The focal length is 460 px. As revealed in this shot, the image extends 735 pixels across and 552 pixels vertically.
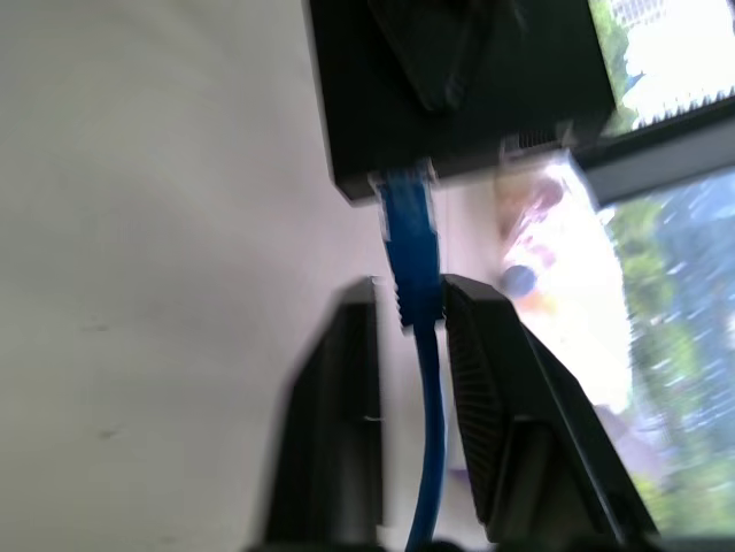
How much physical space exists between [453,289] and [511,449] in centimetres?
3.5

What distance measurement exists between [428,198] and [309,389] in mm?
46

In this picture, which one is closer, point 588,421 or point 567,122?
point 588,421

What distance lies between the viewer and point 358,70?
92mm

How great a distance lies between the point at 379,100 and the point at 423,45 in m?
0.013

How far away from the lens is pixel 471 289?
0.088 m

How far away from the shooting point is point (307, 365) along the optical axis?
72 millimetres

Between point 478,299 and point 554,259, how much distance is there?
46.3 centimetres

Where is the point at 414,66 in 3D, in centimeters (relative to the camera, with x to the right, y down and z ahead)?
(1.0, -4.0, 8.7)

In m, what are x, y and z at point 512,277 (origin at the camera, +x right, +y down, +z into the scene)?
(0.149, 0.002, 0.448)

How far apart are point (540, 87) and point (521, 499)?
0.072 metres

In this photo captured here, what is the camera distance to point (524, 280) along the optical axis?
45.1cm

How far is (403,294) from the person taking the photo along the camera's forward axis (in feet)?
0.321

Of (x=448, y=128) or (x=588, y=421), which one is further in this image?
(x=448, y=128)

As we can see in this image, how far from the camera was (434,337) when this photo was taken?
97 mm

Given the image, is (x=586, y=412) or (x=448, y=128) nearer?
(x=586, y=412)

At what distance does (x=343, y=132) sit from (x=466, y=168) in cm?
2.6

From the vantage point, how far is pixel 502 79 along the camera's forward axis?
0.281ft

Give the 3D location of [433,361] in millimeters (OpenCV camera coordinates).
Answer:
(15, 18, 97)

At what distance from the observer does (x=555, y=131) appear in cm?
8.6

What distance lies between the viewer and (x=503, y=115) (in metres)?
0.085
